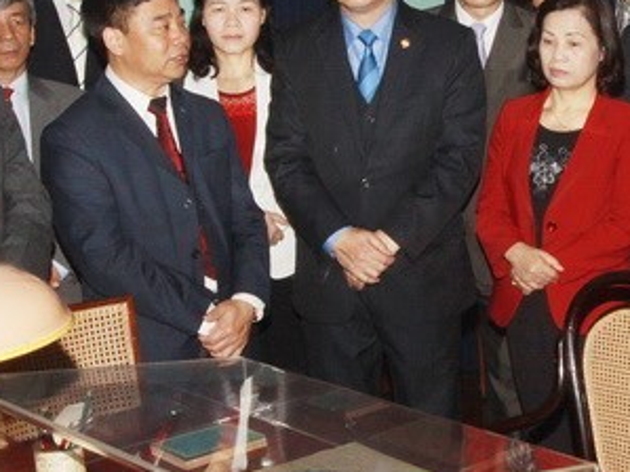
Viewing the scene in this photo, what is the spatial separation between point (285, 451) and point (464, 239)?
1913mm

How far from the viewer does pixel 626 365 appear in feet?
8.46

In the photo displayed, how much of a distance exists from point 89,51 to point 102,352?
63.0 inches

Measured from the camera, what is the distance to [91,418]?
205 centimetres

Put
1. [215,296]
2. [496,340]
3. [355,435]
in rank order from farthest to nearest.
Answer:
[496,340] → [215,296] → [355,435]

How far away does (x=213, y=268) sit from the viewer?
331 centimetres

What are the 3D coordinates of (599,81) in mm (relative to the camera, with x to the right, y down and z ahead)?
(763, -415, 3429)

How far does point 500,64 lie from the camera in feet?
12.9

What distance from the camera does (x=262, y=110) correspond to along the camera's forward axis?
3779mm

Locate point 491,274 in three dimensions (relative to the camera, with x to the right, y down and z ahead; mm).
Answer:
(508, 112, 3697)

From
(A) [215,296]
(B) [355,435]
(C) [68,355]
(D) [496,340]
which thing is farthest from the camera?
(D) [496,340]

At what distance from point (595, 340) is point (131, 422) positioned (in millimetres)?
1048

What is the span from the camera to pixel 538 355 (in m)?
3.38

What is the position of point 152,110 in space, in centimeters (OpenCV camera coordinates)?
(-40, -31, 322)

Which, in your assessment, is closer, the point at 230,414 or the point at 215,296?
the point at 230,414

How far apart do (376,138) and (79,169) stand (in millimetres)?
806

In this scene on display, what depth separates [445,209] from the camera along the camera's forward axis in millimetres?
3453

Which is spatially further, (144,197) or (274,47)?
(274,47)

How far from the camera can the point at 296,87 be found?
11.7 ft

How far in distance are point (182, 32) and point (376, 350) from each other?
1050mm

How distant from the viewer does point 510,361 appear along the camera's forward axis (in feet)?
11.6

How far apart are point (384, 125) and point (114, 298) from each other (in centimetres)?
98

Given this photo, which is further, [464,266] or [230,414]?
[464,266]
